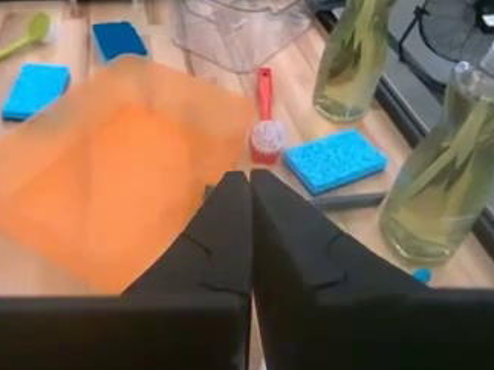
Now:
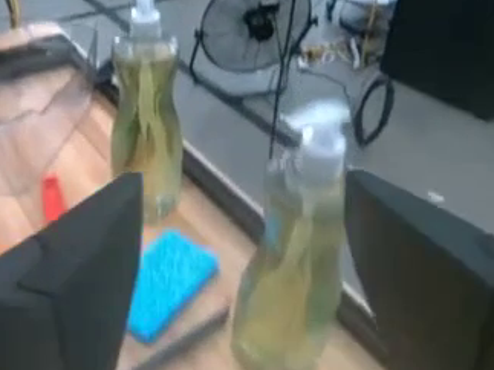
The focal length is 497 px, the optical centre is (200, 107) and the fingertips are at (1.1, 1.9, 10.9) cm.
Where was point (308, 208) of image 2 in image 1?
[484, 100]
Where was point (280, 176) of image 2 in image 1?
[466, 74]
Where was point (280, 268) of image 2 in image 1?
[441, 157]
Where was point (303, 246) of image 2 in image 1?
[471, 144]
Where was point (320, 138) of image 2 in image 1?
out of view
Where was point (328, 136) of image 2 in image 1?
out of view
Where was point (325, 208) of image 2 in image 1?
out of view
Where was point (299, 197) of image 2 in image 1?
[477, 92]
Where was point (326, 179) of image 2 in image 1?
out of view
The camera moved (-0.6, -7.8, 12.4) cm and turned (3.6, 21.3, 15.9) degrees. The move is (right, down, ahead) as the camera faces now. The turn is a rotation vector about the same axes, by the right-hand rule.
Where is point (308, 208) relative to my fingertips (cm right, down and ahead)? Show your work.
In image 1: (484, 100)
Lens distortion: small
Corrected for the turn = (484, 100) rotated by (-3.6, -21.3, -15.9) degrees = (269, 86)
Disparity in y = 86 - 208 = -122 px
Pixels from centre = 86 - 107 = -21 px
Depth = (focal length × move down - pixels from centre × move ahead) / disparity = (497 × (-7.8) - (-21) × 12.4) / (-122) = (-3876.6 - (-260.4)) / (-122) = -3616.2 / (-122) = 29.6 cm
Right of the camera = (x - centre x) × depth / focal length = (308 - 200) × 29.6 / 497 = 6.4 cm
Down from the camera = (y - centre y) × depth / focal length = (208 - 107) × 29.6 / 497 = 6.0 cm
Offset = (right, down, depth) - fingertips = (6.4, 6.0, 29.6) - (1.1, 1.9, 10.9) = (5.3, 4.1, 18.7) cm
Would closing now pinch that exact spot? no
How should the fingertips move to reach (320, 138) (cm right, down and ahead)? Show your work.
In image 1: out of view, so can't triangulate
Estimated depth ≈ 28.3 cm
Right of the camera = (x - centre x) × depth / focal length = (320 - 200) × 28.3 / 497 = 6.8 cm
Down from the camera = (y - centre y) × depth / focal length = (138 - 107) × 28.3 / 497 = 1.8 cm
Offset = (right, down, depth) - fingertips = (6.8, 1.8, 28.3) - (1.1, 1.9, 10.9) = (5.7, -0.1, 17.4) cm
Would closing now pinch that exact spot? no
